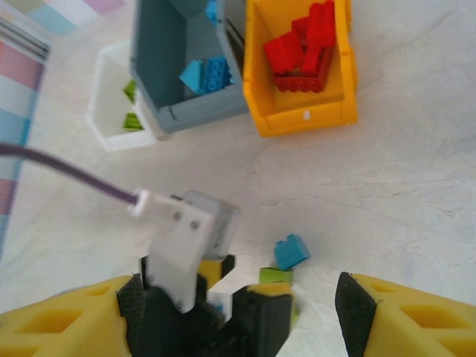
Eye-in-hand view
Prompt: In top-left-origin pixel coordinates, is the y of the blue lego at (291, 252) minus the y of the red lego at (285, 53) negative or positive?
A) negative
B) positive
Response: B

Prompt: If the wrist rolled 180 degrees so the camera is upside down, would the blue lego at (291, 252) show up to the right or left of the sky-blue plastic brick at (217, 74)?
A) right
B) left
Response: B

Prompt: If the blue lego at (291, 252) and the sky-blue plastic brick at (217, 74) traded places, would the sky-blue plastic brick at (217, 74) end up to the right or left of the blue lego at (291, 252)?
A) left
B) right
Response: B

